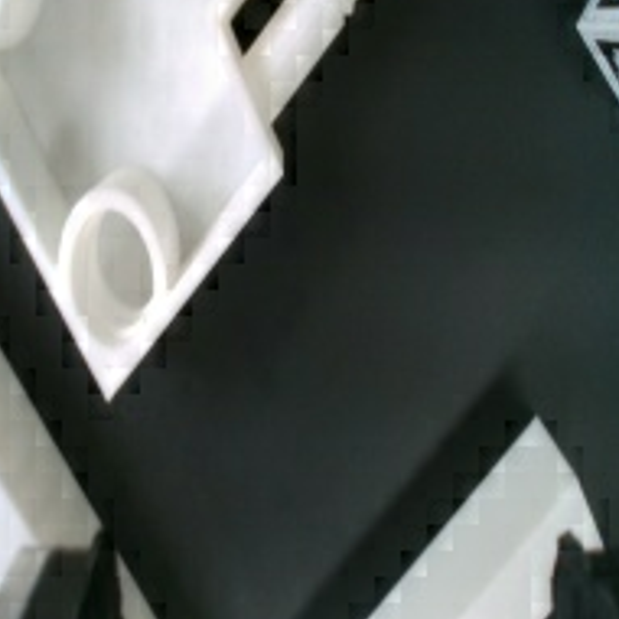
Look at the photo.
<question>Depth reading at the spot at (340,252)? I need it in centimetres.</question>
<answer>19.2</answer>
<question>What's the distance to the plain white strip seen at (454,555) from the camera position? I need it in centimetres.</question>
<answer>20.2</answer>
<question>Estimate how far from the lens the spot at (30,92) is. I need it in centimetres.</question>
<answer>17.6</answer>
<question>Let me know the depth of the spot at (438,285). I need it in centimetres.</question>
<answer>19.6</answer>
<question>Find the distance between the spot at (57,386) and the camera. I need it in centimetres.</question>
<answer>19.4</answer>
